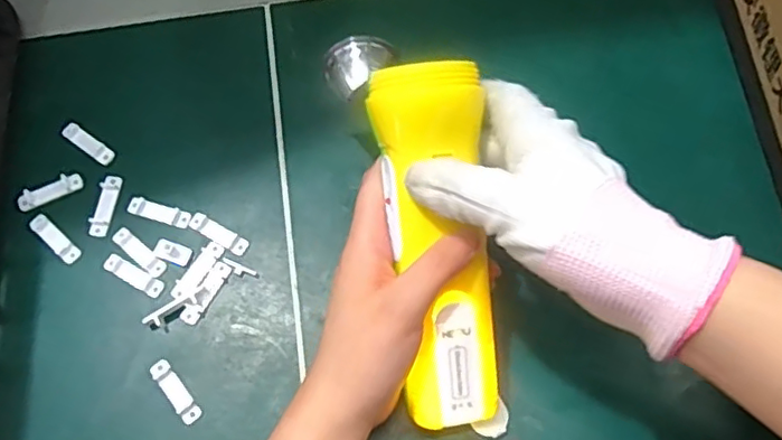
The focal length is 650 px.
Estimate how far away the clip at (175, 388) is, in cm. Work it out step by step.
Endpoints: (155, 363), (196, 422)
Real span ≈ 3.7 cm
Span in pixels = sqrt((196 - 155)^2 + (422 - 363)^2) = 72 px
Depth = focal length * real span / span in pixels = 650 * 3.7 / 72 = 33.4 cm
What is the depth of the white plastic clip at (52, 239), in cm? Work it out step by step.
Endpoints: (32, 218), (76, 261)
Real span ≈ 3.5 cm
Span in pixels = sqrt((76 - 32)^2 + (261 - 218)^2) = 62 px
Depth = focal length * real span / span in pixels = 650 * 3.5 / 62 = 36.7 cm
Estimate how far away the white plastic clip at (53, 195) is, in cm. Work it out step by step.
Endpoints: (16, 205), (82, 178)
Real span ≈ 4.1 cm
Span in pixels = sqrt((82 - 16)^2 + (205 - 178)^2) = 71 px
Depth = focal length * real span / span in pixels = 650 * 4.1 / 71 = 37.5 cm
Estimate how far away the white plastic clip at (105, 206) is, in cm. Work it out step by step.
Endpoints: (114, 176), (95, 237)
Real span ≈ 3.7 cm
Span in pixels = sqrt((114 - 95)^2 + (237 - 176)^2) = 64 px
Depth = focal length * real span / span in pixels = 650 * 3.7 / 64 = 37.6 cm
